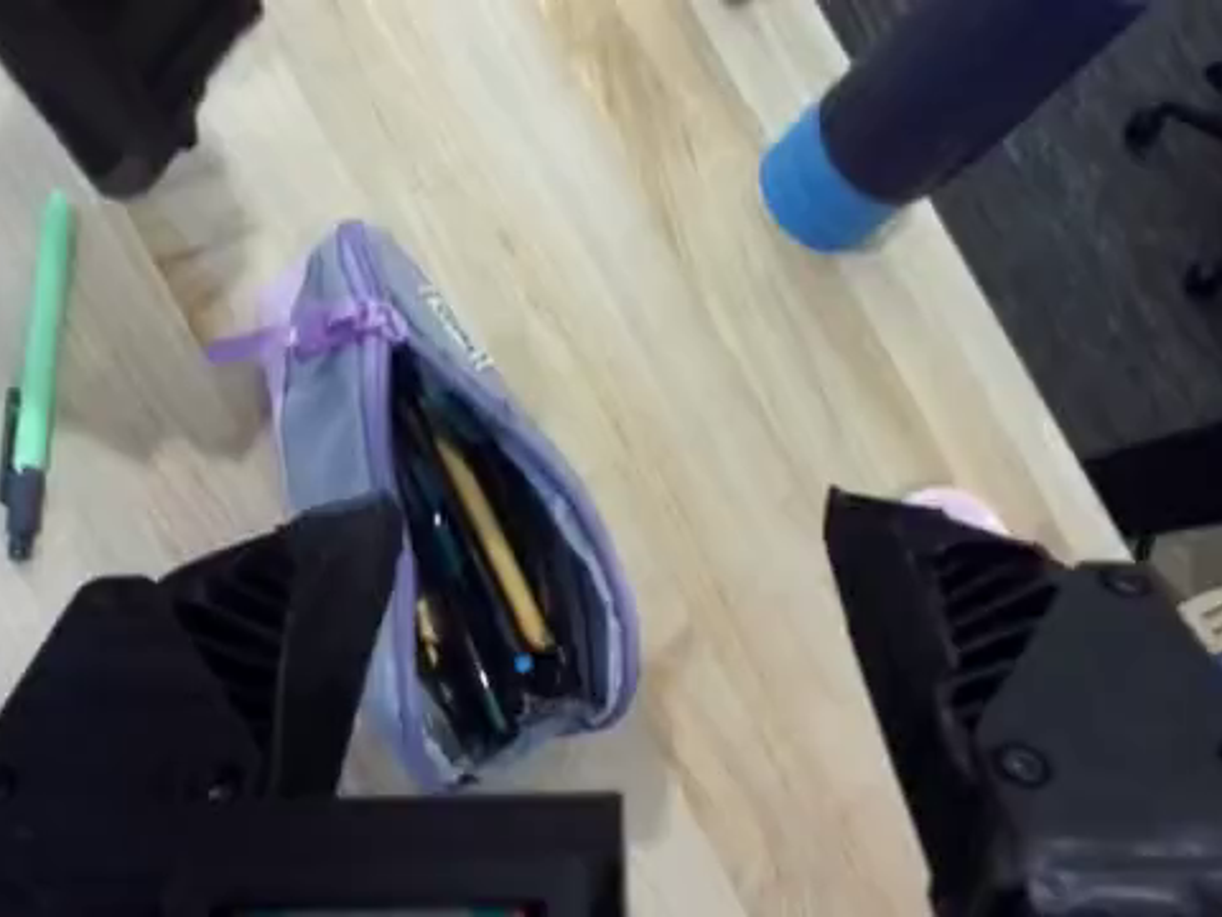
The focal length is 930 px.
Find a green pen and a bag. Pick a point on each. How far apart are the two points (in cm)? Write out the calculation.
Green pen: at (26, 431), depth ≈ 34.2 cm
Bag: at (490, 505), depth ≈ 37.5 cm
Gap across the image ≈ 16.9 cm
Depth gap = 37.5 - 34.2 = 3.3 cm
Straight-line distance = sqrt(gap across the image^2 + depth gap^2) = sqrt(16.9^2 + 3.3^2) = 17.2 cm
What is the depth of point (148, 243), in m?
0.383
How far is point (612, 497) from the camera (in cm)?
43.1
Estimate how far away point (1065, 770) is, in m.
0.107
